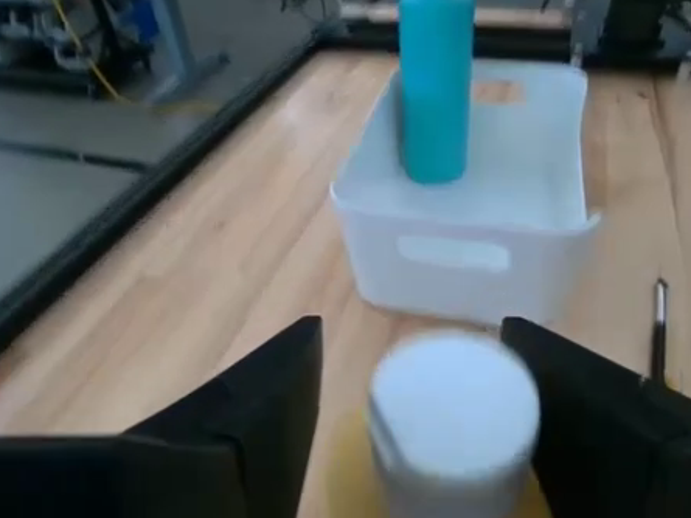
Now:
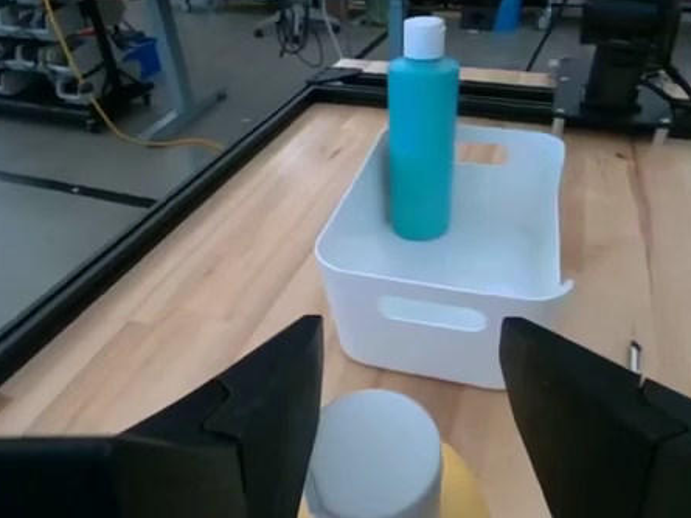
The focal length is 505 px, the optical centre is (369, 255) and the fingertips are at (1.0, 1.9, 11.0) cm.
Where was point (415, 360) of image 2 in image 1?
[437, 299]
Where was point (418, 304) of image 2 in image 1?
[439, 244]
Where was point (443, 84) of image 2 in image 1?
[458, 15]
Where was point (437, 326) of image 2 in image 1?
[459, 266]
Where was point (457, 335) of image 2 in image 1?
[481, 274]
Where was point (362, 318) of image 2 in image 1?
[382, 260]
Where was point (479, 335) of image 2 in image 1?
[503, 274]
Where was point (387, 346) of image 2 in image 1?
[408, 287]
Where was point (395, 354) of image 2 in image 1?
[416, 294]
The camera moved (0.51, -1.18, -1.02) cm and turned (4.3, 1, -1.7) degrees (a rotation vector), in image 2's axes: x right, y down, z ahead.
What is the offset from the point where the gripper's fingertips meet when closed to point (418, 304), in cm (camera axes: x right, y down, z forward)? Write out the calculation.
Same point in image 1: (439, 244)
Lens distortion: small
With the camera's turn undone = (439, 244) rotated by (-4.3, -1, 1.7) degrees = (430, 284)
Parallax in y = 284 - 304 = -20 px
Pixels from centre = 284 - 255 = 29 px
Depth = (focal length · move down - pixels from centre · move ahead) / parallax = (505 · (-1.18) - 29 · (-1.02)) / (-20) = (-595.9 - (-29.58)) / (-20) = -566.32 / (-20) = 28.3 cm
Right of the camera = (x - centre x) · depth / focal length = (418 - 369) · 28.3 / 505 = 2.7 cm
Down from the camera = (y - centre y) · depth / focal length = (304 - 255) · 28.3 / 505 = 2.7 cm
Offset = (right, down, depth) - fingertips = (2.7, 2.7, 28.3) - (1.0, 1.9, 11.0) = (1.7, 0.8, 17.3) cm
Is that point where the fingertips would close? no
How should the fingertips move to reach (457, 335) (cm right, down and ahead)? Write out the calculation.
Same point in image 1: (481, 274)
Lens distortion: small
With the camera's turn undone = (481, 274) rotated by (-4.3, -1, 1.7) degrees = (471, 315)
Parallax in y = 315 - 335 = -20 px
Pixels from centre = 315 - 255 = 60 px
Depth = (focal length · move down - pixels from centre · move ahead) / parallax = (505 · (-1.18) - 60 · (-1.02)) / (-20) = (-595.9 - (-61.2)) / (-20) = -534.7 / (-20) = 26.7 cm
Right of the camera = (x - centre x) · depth / focal length = (457 - 369) · 26.7 / 505 = 4.7 cm
Down from the camera = (y - centre y) · depth / focal length = (335 - 255) · 26.7 / 505 = 4.2 cm
Offset = (right, down, depth) - fingertips = (4.7, 4.2, 26.7) - (1.0, 1.9, 11.0) = (3.7, 2.3, 15.7) cm
Is that point where the fingertips would close? no
